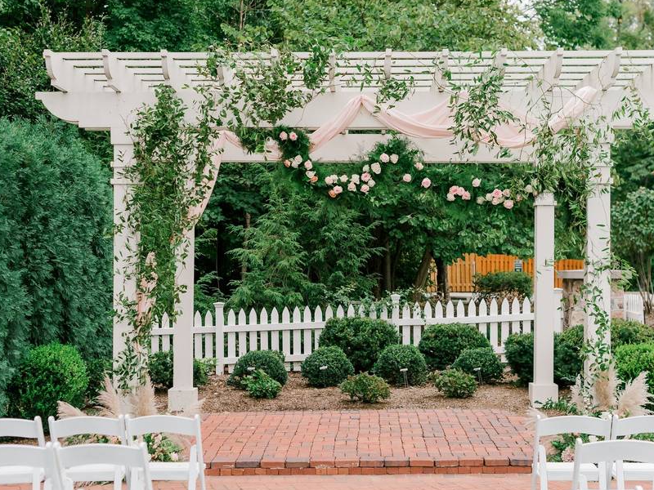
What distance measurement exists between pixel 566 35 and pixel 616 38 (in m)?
12.0

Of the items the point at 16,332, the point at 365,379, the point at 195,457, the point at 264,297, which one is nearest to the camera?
the point at 195,457

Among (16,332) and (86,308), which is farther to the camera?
(86,308)

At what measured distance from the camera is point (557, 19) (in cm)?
1731

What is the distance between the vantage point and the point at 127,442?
4755 millimetres

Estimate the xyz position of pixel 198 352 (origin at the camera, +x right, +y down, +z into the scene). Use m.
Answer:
(-1.82, 1.52, 11.03)

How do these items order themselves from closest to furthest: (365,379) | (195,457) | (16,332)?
(195,457) → (16,332) → (365,379)

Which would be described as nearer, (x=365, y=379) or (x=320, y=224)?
(x=365, y=379)

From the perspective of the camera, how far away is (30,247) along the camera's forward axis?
789cm

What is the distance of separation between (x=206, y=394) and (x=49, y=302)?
2.44m

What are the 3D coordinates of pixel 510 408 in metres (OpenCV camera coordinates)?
(2.08, 1.86, 8.72)

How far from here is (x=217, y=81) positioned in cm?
770

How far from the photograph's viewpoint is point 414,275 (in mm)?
18014

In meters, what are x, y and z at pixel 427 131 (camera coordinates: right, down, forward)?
(1.01, -1.14, 7.78)

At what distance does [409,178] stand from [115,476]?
4.63 meters

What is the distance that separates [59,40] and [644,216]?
487 inches

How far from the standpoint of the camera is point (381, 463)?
631cm

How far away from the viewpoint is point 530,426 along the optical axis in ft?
24.3

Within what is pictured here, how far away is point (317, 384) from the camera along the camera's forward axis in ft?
33.0

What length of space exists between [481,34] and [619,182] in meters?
7.25

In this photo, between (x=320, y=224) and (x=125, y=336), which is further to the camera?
(x=320, y=224)

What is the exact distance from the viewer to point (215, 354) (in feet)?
37.7

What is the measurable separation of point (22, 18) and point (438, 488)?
41.2 ft
